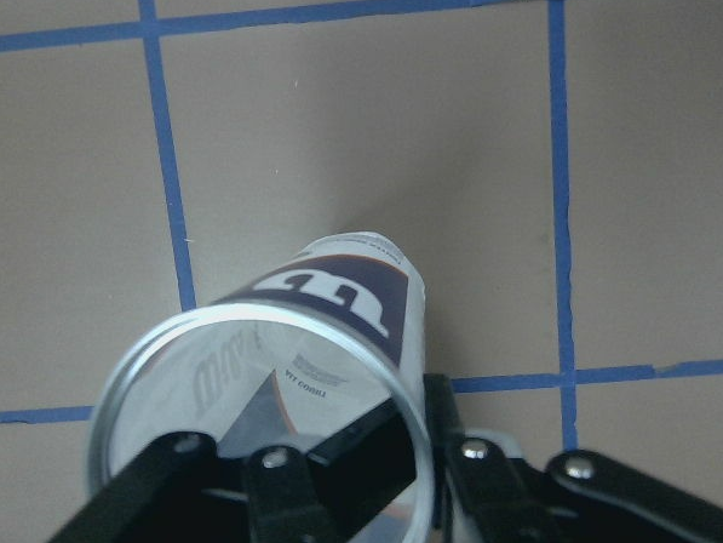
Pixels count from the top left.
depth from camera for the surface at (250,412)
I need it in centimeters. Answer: 18.6 centimetres
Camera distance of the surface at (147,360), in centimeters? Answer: 15.4 centimetres
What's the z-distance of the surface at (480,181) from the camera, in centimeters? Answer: 34.9 centimetres
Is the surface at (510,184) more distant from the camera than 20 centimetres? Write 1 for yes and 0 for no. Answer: 1
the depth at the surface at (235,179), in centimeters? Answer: 35.6 centimetres
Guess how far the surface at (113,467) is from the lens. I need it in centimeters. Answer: 15.6 centimetres
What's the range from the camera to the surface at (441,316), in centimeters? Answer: 36.3 centimetres
